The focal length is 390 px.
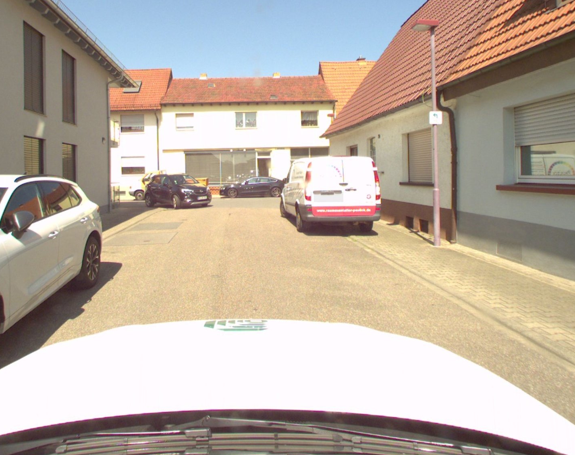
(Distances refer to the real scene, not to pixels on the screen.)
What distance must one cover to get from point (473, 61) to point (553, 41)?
95.3 inches

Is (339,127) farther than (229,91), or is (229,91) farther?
(229,91)

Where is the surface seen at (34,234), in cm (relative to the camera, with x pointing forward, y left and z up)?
(356, 249, -8)

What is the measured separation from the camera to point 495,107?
23.9ft

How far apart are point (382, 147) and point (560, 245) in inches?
265

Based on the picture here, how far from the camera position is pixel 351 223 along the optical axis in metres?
9.74

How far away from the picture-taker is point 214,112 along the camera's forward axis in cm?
2666

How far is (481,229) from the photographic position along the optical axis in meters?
7.99

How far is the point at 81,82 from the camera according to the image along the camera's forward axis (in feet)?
39.7

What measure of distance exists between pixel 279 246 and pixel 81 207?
164 inches

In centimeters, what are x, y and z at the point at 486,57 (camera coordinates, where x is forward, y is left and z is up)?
(721, -350, 301)

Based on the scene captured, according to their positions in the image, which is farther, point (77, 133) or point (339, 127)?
point (339, 127)

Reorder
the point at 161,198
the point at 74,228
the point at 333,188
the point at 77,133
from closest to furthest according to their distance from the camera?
the point at 74,228 < the point at 333,188 < the point at 77,133 < the point at 161,198

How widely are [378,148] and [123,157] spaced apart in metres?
20.2

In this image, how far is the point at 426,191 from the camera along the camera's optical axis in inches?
389

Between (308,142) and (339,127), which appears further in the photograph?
(308,142)

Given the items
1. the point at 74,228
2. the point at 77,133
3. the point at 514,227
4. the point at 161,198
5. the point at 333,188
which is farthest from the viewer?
the point at 161,198

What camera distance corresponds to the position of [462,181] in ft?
27.8

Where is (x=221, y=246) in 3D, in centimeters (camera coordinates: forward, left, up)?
(808, 141, -37)

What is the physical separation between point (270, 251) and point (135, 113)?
2275 centimetres

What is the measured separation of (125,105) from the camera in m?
25.6

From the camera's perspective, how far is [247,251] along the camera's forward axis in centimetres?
757

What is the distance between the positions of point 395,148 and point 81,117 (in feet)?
33.3
